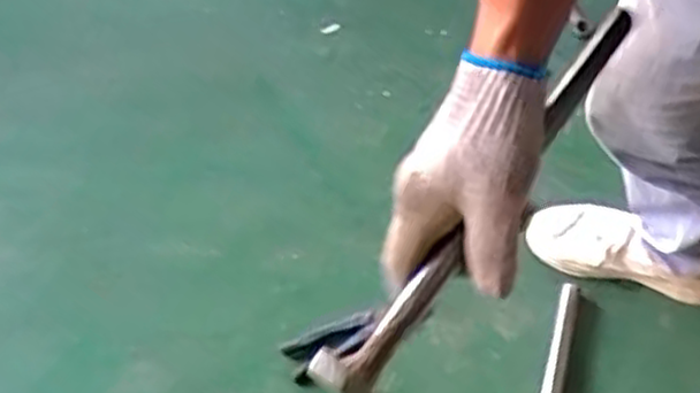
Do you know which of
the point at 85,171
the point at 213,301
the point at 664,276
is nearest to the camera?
the point at 664,276

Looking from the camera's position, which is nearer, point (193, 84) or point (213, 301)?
point (213, 301)

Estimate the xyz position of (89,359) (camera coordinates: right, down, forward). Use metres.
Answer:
(-0.381, 0.238, 1.231)

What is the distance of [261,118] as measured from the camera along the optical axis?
139.9 cm

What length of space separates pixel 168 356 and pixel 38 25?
692 mm

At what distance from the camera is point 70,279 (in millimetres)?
1289

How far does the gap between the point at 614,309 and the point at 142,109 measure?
82.9 centimetres

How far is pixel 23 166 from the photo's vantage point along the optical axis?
1433mm

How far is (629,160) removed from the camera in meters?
0.886

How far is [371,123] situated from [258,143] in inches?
7.46

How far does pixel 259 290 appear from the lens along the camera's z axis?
1.282m

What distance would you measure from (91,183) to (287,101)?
1.163 ft

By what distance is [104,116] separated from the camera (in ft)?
4.810

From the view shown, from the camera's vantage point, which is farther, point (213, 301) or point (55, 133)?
point (55, 133)

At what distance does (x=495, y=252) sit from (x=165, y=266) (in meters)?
0.904

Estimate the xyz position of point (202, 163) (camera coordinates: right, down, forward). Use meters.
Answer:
(-0.240, -0.053, 1.362)

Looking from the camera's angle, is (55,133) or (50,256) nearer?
(50,256)

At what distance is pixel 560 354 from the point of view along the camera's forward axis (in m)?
1.121

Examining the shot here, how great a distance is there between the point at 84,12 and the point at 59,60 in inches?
4.38

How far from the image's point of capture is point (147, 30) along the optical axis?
1.489 meters

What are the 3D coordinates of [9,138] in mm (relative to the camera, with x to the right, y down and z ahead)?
(-582, -100, 1439)

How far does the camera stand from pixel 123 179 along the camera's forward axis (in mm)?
1388

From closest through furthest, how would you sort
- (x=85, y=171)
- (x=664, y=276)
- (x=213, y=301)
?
(x=664, y=276) → (x=213, y=301) → (x=85, y=171)
